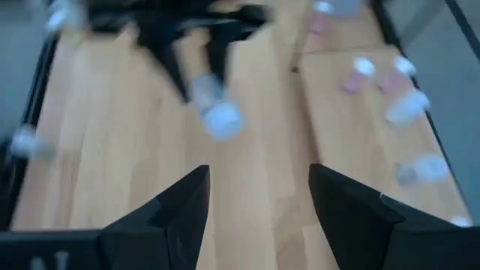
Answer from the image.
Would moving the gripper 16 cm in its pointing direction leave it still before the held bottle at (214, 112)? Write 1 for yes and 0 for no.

0

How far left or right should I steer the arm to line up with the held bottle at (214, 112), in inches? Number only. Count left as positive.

+1.2

